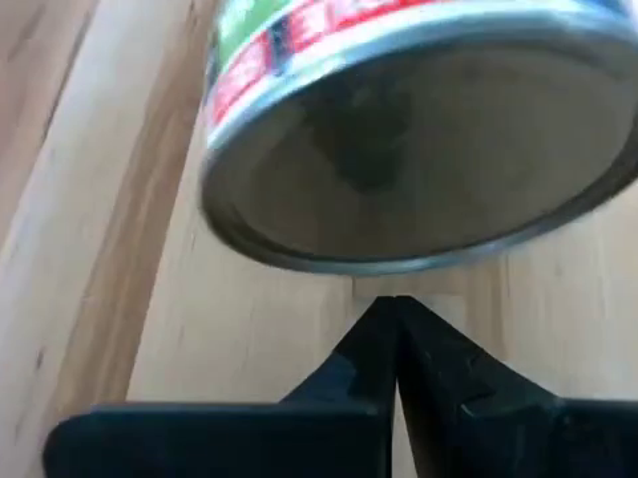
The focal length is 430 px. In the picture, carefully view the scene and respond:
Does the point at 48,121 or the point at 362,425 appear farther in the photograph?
the point at 48,121

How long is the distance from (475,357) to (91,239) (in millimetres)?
112

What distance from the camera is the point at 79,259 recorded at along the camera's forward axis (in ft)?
0.421

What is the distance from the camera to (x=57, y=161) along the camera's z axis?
14.0 centimetres

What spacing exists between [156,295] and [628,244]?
14.4cm

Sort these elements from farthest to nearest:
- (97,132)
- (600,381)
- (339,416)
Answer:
1. (97,132)
2. (600,381)
3. (339,416)

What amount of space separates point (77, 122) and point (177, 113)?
0.102 feet

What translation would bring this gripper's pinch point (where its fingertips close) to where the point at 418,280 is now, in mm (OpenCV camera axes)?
(9, -8, 16)

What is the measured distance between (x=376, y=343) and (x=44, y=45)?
0.157 m

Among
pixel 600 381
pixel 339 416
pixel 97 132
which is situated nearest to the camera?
pixel 339 416

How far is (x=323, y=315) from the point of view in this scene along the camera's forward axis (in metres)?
0.121

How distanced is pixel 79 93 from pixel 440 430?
0.150m

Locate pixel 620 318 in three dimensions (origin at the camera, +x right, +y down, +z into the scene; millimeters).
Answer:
(89, 23, 119)

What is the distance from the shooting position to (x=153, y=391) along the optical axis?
0.115 m

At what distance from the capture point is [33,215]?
13.3 centimetres

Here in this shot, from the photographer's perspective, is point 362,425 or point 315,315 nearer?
point 362,425

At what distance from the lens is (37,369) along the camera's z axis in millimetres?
118

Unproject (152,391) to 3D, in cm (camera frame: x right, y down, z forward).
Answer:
(-4.3, 3.9, 11.5)

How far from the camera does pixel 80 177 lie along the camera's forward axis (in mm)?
138

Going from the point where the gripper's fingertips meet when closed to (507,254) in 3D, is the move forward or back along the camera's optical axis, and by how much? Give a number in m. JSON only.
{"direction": "forward", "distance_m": 0.019}

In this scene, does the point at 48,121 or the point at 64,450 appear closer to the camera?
the point at 64,450

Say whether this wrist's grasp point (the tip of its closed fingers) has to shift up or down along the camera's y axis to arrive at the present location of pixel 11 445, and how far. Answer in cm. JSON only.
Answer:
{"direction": "down", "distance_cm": 3.1}

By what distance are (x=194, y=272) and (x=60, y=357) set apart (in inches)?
1.57

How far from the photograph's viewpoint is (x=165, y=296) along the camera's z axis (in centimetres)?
12.4

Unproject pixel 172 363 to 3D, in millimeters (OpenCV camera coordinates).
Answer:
(-39, 33, 118)

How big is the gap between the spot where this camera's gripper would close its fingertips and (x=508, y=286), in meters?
0.040

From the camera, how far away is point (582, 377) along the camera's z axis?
0.372 feet
